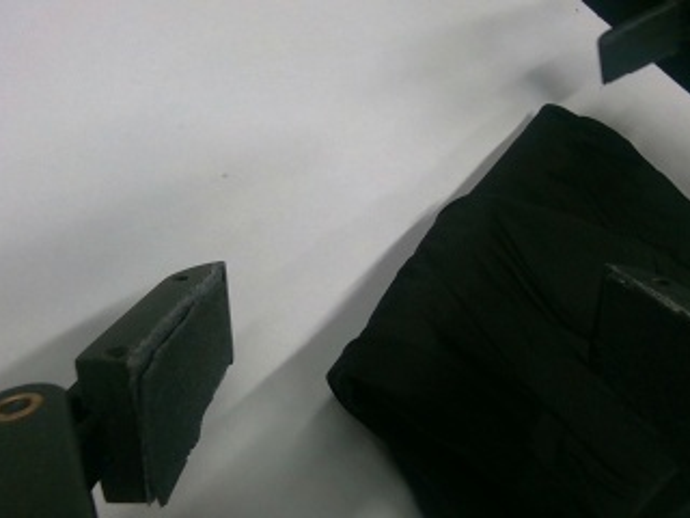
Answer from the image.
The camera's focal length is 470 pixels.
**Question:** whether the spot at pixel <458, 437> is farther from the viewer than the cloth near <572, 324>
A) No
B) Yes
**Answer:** A

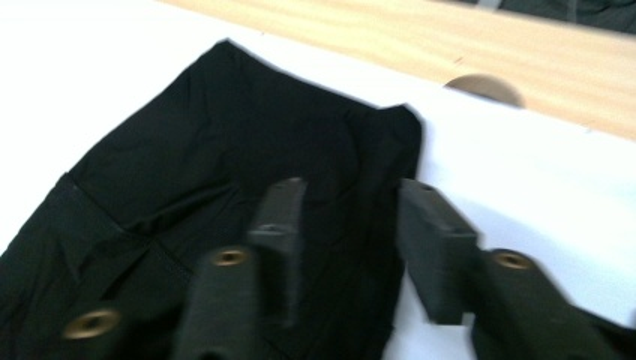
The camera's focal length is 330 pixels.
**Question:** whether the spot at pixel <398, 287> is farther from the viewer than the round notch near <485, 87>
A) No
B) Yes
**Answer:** A

